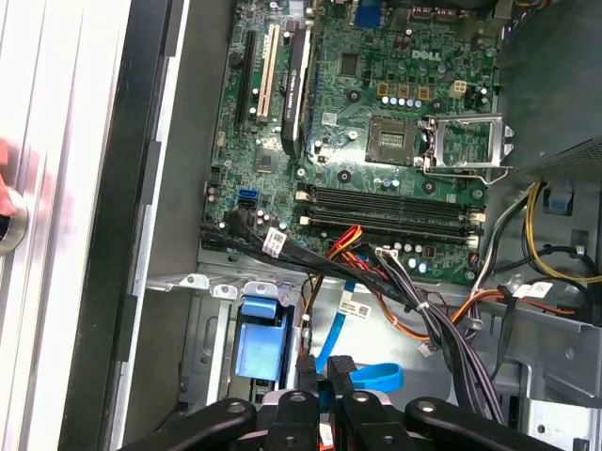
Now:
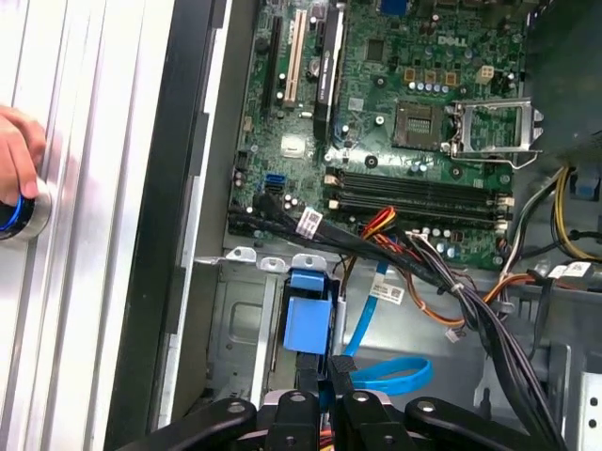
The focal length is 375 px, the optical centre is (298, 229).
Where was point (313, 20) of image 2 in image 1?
[287, 34]
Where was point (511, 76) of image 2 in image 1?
[483, 91]
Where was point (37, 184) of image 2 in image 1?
[11, 200]
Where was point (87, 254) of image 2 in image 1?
[64, 267]
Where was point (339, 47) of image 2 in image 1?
[305, 65]
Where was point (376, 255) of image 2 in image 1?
[342, 273]
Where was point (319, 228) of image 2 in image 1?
[284, 248]
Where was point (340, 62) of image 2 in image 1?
[307, 81]
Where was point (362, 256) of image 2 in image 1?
[328, 274]
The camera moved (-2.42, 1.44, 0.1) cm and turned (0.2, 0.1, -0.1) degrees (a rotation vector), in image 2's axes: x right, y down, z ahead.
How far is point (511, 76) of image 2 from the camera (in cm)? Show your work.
In image 1: (483, 91)
Lens distortion: small
Corrected for the turn = (483, 91) rotated by (-0.2, -0.1, 0.1) degrees = (482, 93)
Parallax in x = 482 − 511 = -29 px
Pixels from centre = 482 − 298 = 184 px
Depth = (focal length × move right − pixels from centre × move ahead) ÷ parallax = (375 × (-2.42) − 184 × 0.1) ÷ (-29) = (-907.5 − 18.4) ÷ (-29) = -925.9 ÷ (-29) = 31.9 cm
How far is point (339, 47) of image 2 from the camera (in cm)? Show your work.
In image 1: (305, 65)
Lens distortion: small
Corrected for the turn = (305, 65) rotated by (-0.2, -0.1, 0.1) degrees = (305, 67)
Parallax in x = 305 − 339 = -34 px
Pixels from centre = 305 − 298 = 7 px
Depth = (focal length × move right − pixels from centre × move ahead) ÷ parallax = (375 × (-2.42) − 7 × 0.1) ÷ (-34) = (-907.5 − 0.7) ÷ (-34) = -908.2 ÷ (-34) = 26.7 cm
